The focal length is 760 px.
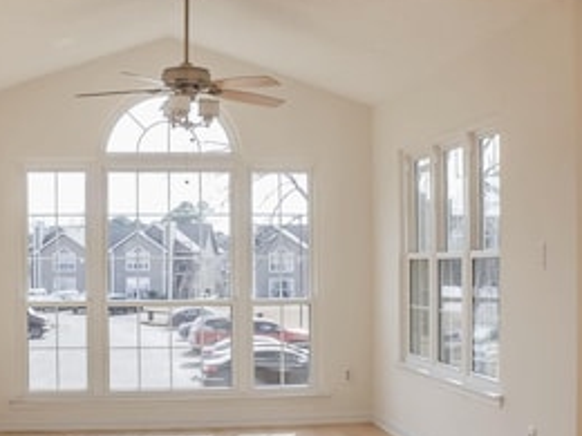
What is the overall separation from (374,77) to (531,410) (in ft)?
8.95

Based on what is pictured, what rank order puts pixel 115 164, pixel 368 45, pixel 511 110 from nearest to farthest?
pixel 511 110, pixel 368 45, pixel 115 164

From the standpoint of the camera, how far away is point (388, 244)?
609cm

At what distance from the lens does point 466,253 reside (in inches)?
192

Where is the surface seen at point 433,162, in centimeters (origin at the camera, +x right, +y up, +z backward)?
(97, 38, -540)

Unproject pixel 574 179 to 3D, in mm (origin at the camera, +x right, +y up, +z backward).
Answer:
(1341, 171, -3782)

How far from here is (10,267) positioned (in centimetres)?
585

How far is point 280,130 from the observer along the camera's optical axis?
20.9 feet

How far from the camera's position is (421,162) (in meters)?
5.68

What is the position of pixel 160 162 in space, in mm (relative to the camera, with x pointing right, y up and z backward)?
(-1083, 452, -6181)

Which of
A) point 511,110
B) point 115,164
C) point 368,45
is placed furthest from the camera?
point 115,164

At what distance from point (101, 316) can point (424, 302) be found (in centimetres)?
255

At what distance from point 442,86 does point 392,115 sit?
0.88 meters

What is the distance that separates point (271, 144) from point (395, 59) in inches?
56.8

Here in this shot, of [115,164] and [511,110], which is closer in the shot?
[511,110]

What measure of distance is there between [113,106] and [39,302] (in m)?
1.71

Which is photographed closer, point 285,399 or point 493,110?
point 493,110

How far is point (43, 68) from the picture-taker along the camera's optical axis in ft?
19.0

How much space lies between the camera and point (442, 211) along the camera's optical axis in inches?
210

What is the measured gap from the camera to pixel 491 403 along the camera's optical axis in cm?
443

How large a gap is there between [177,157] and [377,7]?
90.6 inches

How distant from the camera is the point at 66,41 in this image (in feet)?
17.3
